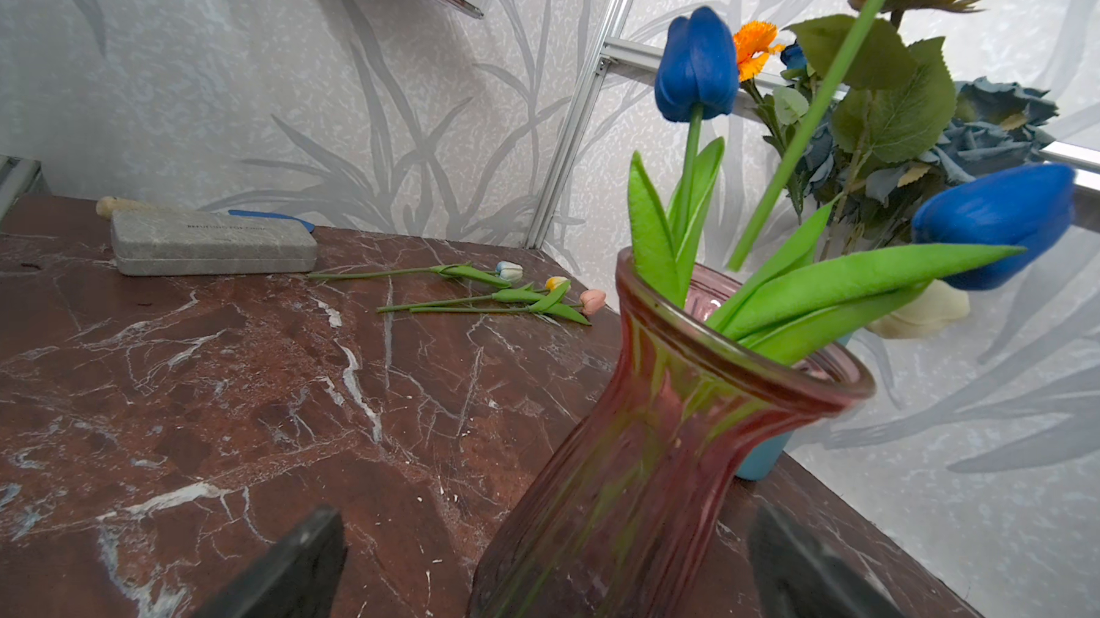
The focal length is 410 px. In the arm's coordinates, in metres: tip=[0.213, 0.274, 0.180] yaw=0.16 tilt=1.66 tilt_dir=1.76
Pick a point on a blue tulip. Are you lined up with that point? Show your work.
Blue tulip: at (697, 65)
Where the gripper would land, going straight down: below the image
Error right in the image ≈ 0.031 m
Error up in the image ≈ 0.129 m
Image right, in the arm's axes = (cos(yaw), sin(yaw)) = (cos(0.16), sin(0.16)) = (0.987, 0.159)
Image up, in the arm's axes = (-sin(yaw), cos(yaw)) = (-0.159, 0.987)
Move = error right × image right + error up × image up = 0.031 × (0.987, 0.159) + 0.129 × (-0.159, 0.987) = (0.010, 0.132) m
Target = tip + move = (0.213, 0.274) + (0.010, 0.132) = (0.223, 0.406) m
Distance to move = √(0.010² + 0.132²) = 0.132 m
Lined up (within 0.02 m)? 0.132 ≥ 0.02, so no
